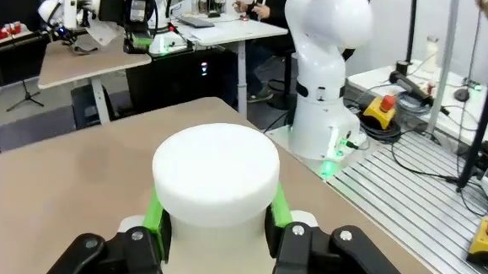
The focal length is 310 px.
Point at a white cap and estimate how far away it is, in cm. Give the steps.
Location: (215, 171)
Edges: (153, 175), (278, 175)
Apparent size = 278 − 153 = 125 px
True size ≈ 4.7 cm
Depth = focal length × true size ÷ apparent size = 310 × 4.7 ÷ 125 = 11.7 cm
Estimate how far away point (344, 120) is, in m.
0.706
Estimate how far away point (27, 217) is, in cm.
40.8
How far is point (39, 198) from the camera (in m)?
0.452
